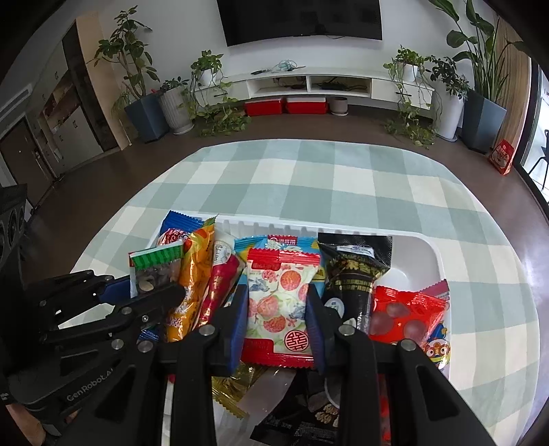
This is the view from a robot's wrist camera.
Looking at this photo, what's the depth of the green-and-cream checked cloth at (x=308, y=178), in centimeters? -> 25.5
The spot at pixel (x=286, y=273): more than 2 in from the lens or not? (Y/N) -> Y
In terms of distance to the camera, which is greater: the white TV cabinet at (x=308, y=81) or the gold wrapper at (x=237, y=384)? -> white TV cabinet
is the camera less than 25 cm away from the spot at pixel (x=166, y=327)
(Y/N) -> Y
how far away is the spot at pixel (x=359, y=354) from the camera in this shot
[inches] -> 2.4
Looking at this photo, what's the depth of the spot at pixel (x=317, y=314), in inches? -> 3.5
